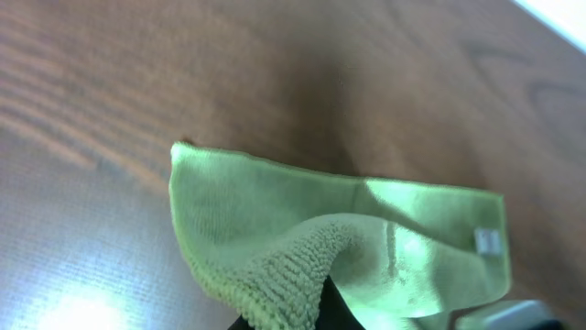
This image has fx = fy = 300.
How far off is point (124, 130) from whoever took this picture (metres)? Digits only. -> 0.199
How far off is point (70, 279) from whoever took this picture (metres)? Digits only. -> 0.178
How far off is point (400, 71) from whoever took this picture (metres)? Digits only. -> 0.280
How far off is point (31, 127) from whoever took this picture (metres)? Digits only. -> 0.183
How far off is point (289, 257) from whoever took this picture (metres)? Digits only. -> 0.082
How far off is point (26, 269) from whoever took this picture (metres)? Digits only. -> 0.173
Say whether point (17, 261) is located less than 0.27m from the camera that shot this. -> Yes.
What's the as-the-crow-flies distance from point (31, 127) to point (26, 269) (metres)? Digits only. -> 0.085
